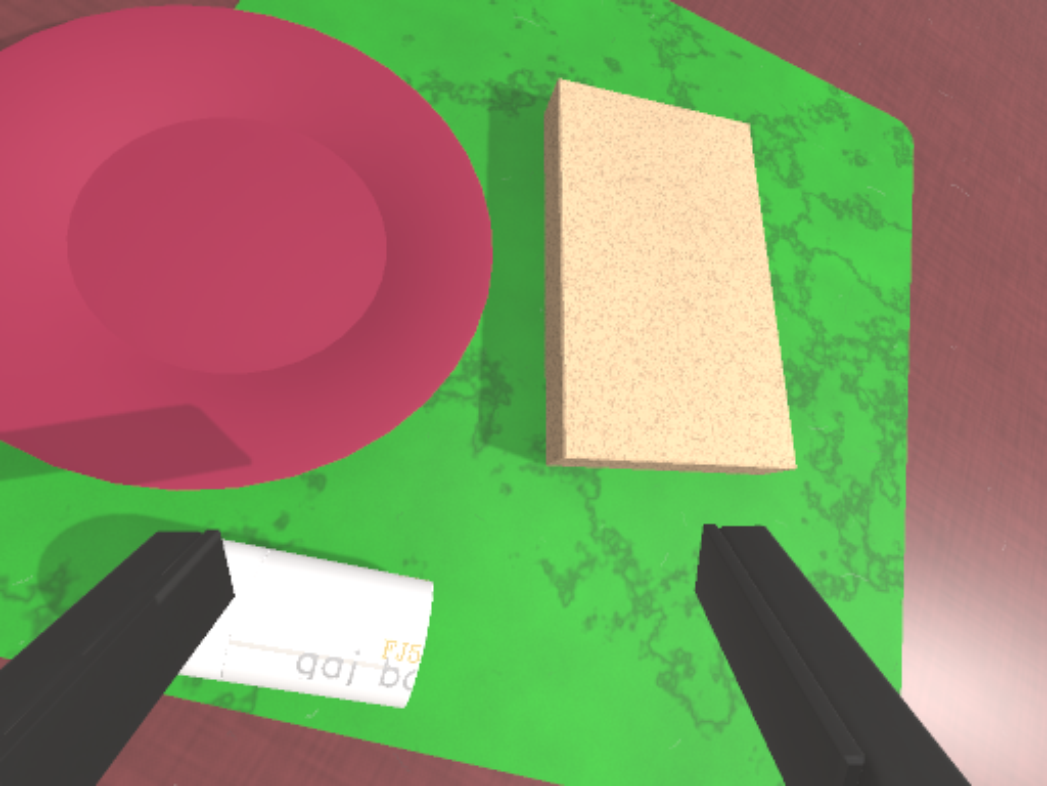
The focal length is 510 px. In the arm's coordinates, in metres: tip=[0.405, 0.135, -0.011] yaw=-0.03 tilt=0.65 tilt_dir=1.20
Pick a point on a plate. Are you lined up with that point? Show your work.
Plate: at (223, 248)
Going straight down, the gripper lands at: (426, 549)
Offset right in the picture ~ -0.073 m
Offset up in the picture ~ 0.100 m
Picture right, in the arm's axes = (cos(yaw), sin(yaw)) = (cos(-0.03), sin(-0.03)) = (1.000, -0.030)
Picture up, in the arm's axes = (-sin(yaw), cos(yaw)) = (0.030, 1.000)
Move = offset right * picture right + offset up * picture up = -0.073 * (1.000, -0.030) + 0.100 * (0.030, 1.000) = (-0.070, 0.102) m
Target = tip + move = (0.405, 0.135) + (-0.070, 0.102) = (0.335, 0.237) m
Length of the move = sqrt((-0.070)**2 + 0.102**2) = 0.124 m
Lined up (within 0.02 m)? 0.124 >= 0.02, so no
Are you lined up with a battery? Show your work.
Battery: at (317, 627)
Going straight down, the gripper lands at: (426, 549)
Offset right in the picture ~ -0.029 m
Offset up in the picture ~ -0.017 m
Picture right, in the arm's axes = (cos(yaw), sin(yaw)) = (cos(-0.03), sin(-0.03)) = (1.000, -0.030)
Picture up, in the arm's axes = (-sin(yaw), cos(yaw)) = (0.030, 1.000)
Move = offset right * picture right + offset up * picture up = -0.029 * (1.000, -0.030) + (-0.017) * (0.030, 1.000) = (-0.030, -0.016) m
Target = tip + move = (0.405, 0.135) + (-0.030, -0.016) = (0.375, 0.119) m
Length of the move = sqrt((-0.030)**2 + (-0.016)**2) = 0.034 m
Lined up (within 0.02 m)? 0.034 >= 0.02, so no
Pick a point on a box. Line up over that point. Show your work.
Box: at (657, 291)
Going straight down, the gripper lands at: (426, 549)
Offset right in the picture ~ 0.081 m
Offset up in the picture ~ 0.093 m
Picture right, in the arm's axes = (cos(yaw), sin(yaw)) = (cos(-0.03), sin(-0.03)) = (1.000, -0.030)
Picture up, in the arm's axes = (-sin(yaw), cos(yaw)) = (0.030, 1.000)
Move = offset right * picture right + offset up * picture up = 0.081 * (1.000, -0.030) + 0.093 * (0.030, 1.000) = (0.084, 0.091) m
Target = tip + move = (0.405, 0.135) + (0.084, 0.091) = (0.489, 0.226) m
Length of the move = sqrt(0.084**2 + 0.091**2) = 0.124 m
Already lined up (within 0.02 m)? 0.124 >= 0.02, so no
